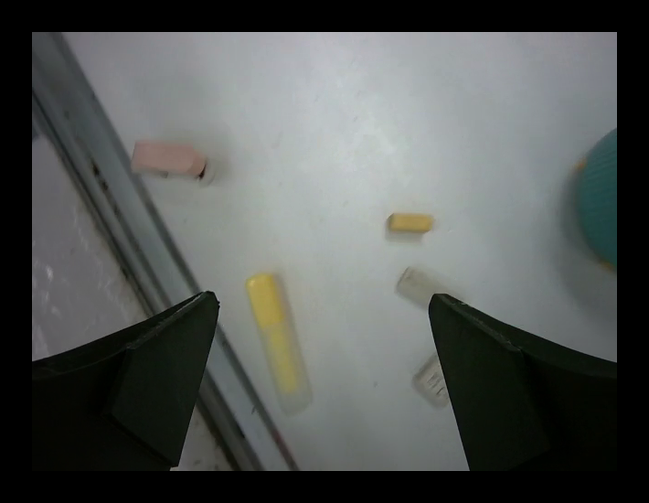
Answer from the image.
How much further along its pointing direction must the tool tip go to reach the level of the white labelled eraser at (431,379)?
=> 32 millimetres
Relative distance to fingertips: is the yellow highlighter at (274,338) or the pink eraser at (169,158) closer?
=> the yellow highlighter
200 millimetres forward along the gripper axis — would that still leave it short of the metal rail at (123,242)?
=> nope
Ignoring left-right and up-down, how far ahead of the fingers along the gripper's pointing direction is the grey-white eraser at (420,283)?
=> 97 millimetres
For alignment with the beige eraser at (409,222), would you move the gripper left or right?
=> right
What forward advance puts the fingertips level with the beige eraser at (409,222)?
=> 130 millimetres
